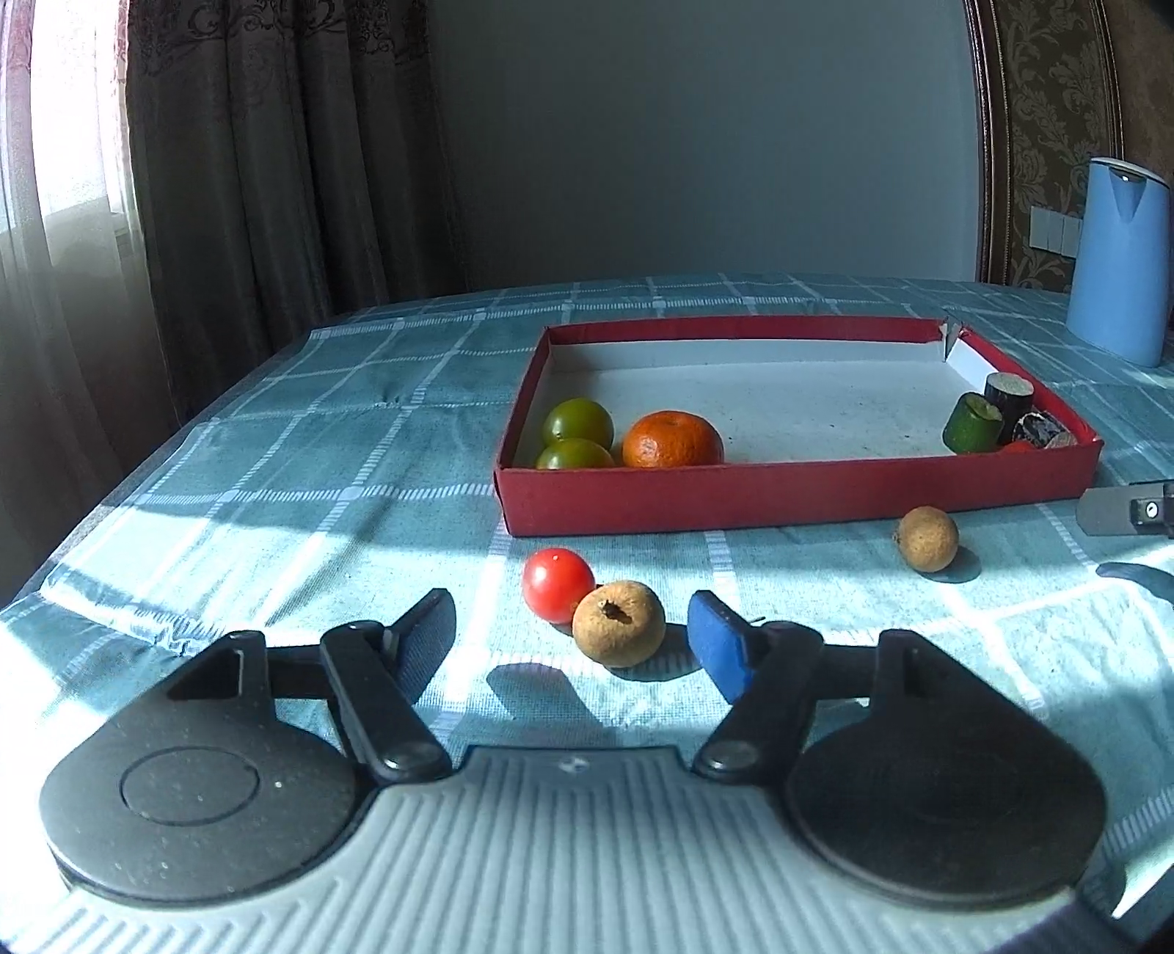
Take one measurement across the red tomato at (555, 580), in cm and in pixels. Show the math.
True size ≈ 2.5 cm
Opposite edges: (534, 613), (575, 552)
Apparent size = sqrt((575 - 534)^2 + (613 - 552)^2) = 73 px
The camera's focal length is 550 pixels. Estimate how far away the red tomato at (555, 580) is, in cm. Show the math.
Depth = focal length * true size / apparent size = 550 * 2.5 / 73 = 18.8 cm
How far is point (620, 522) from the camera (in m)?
0.223
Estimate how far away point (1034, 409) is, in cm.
25.0
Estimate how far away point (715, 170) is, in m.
1.069
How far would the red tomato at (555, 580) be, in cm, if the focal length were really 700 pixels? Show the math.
Depth = focal length * true size / apparent size = 700 * 2.5 / 73 = 24.0 cm
